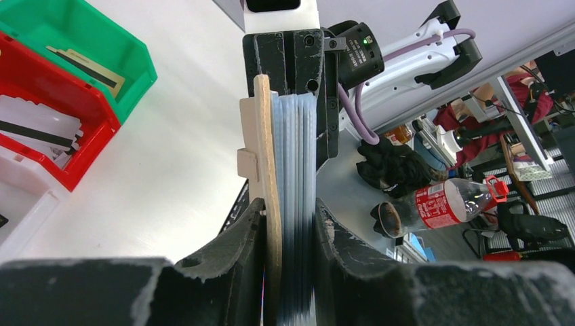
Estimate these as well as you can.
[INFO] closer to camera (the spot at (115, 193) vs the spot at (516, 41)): The spot at (115, 193)
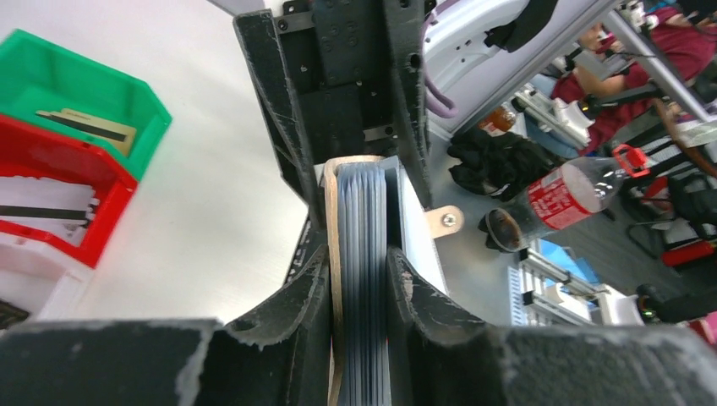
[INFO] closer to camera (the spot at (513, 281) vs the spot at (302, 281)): The spot at (302, 281)
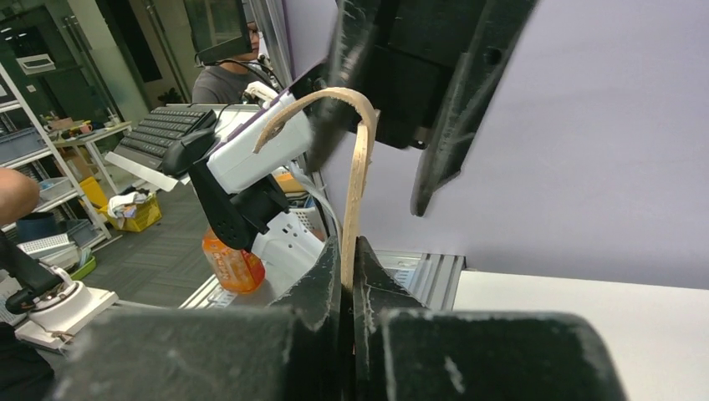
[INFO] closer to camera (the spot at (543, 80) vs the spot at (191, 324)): The spot at (191, 324)
